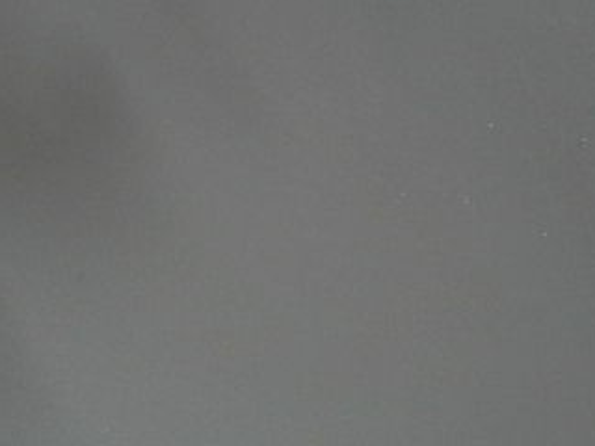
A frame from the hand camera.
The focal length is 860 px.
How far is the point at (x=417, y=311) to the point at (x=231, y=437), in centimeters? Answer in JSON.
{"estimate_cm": 8.2}
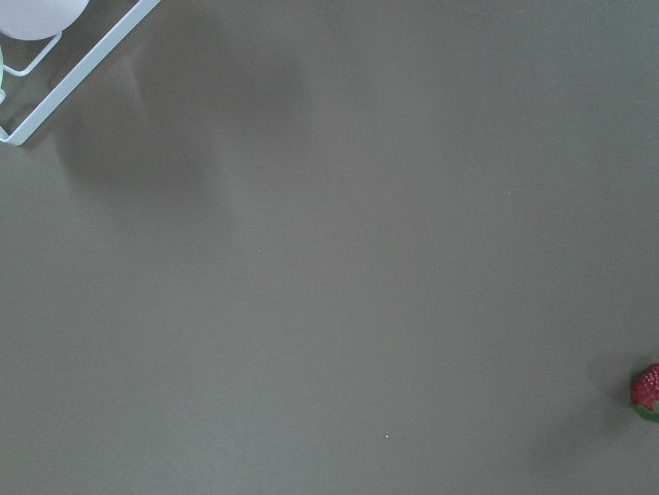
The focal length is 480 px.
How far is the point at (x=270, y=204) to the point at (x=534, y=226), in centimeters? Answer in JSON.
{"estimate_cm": 18.0}
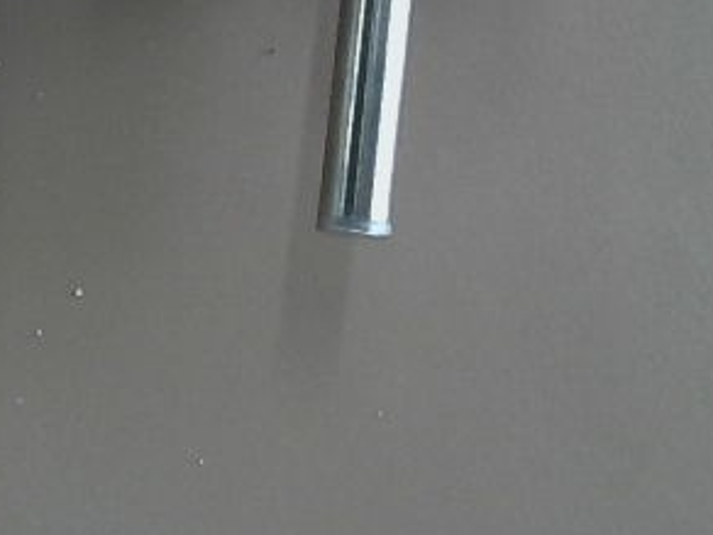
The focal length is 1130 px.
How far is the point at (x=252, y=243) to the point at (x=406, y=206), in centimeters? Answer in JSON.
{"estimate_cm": 4.7}
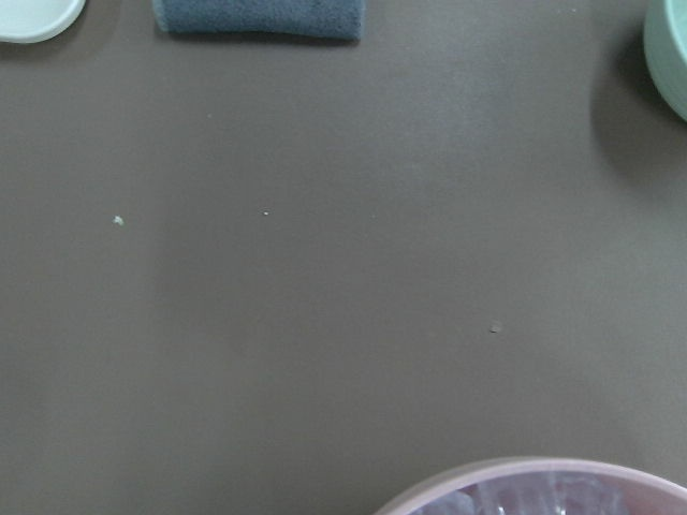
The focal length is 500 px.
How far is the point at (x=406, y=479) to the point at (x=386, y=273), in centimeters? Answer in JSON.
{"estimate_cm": 10.9}
